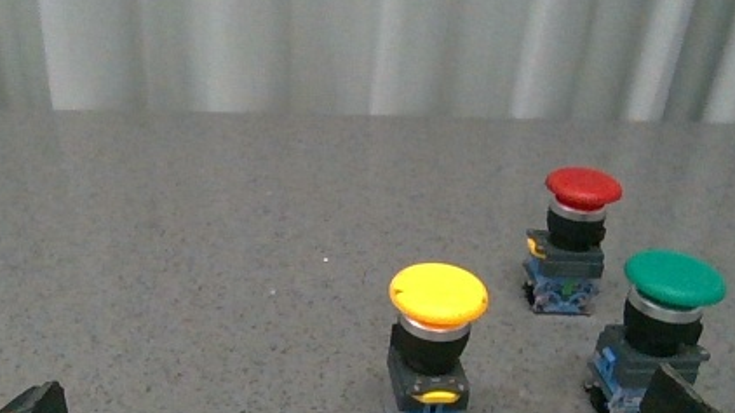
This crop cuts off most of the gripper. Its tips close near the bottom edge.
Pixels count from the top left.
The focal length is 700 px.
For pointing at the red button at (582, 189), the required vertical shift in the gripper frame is down.
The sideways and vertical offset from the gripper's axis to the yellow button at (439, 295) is 0.055 metres right and 0.082 metres down.
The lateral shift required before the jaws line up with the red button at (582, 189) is 0.147 metres right.
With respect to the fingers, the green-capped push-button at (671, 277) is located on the right.
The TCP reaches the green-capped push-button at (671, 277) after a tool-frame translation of 0.153 metres right, 0.081 metres down and 0.162 metres forward.
